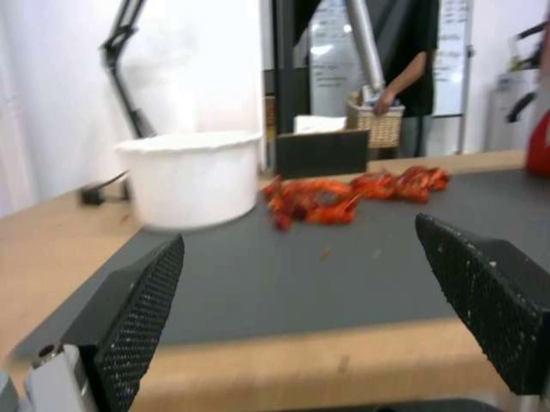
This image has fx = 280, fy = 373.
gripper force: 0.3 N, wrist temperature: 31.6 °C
Question: What's the depth to the surface at <472, 40>?
Answer: 253.3 cm.

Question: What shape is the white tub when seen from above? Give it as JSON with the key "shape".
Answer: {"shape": "round"}

Question: The surface at <175, 96> or the bowl at <192, 177>, which one's closer?
Answer: The bowl at <192, 177>.

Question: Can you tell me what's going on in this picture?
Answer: A robot gripper is open over a wooden table with a dark mat, where a white tub and some reddish-orange items sit, while a person stands in the background.

Question: Give the depth of the crayfish at <343, 194> relative to the camera.
Answer: 42.7 cm.

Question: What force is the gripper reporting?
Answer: 0.3 N

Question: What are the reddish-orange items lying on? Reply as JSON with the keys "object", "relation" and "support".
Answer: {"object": "reddish-orange items", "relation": "on", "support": "dark mat"}

Question: Range to the mat at <275, 281>?
Answer: 26.2 cm.

